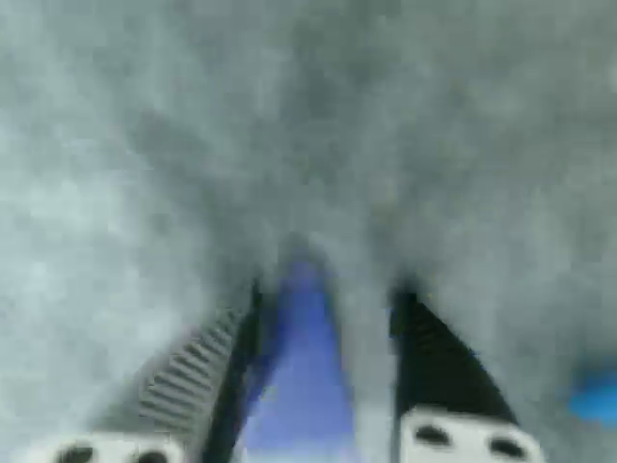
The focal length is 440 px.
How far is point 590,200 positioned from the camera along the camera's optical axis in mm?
114

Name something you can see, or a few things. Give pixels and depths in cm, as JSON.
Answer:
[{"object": "dark blue triangle", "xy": [304, 387], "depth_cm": 14.8}]

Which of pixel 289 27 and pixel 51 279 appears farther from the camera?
pixel 51 279

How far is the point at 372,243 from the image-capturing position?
0.12m

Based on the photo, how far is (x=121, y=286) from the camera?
12.0 cm

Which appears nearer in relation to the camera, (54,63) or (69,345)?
(54,63)

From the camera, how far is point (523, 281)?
12.9 cm

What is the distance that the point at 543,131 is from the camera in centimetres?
10.2

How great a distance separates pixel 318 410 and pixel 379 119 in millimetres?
106

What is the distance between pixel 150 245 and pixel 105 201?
16 millimetres

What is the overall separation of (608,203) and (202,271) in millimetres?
109

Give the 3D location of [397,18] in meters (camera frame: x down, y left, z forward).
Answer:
(-0.041, -0.019, 0.086)

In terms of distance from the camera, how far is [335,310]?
0.426 feet

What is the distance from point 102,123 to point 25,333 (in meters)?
0.08

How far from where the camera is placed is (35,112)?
94 millimetres

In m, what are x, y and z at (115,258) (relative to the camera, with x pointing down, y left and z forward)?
(0.008, 0.048, 0.115)

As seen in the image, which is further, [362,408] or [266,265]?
[362,408]

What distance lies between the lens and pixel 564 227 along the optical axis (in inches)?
4.66
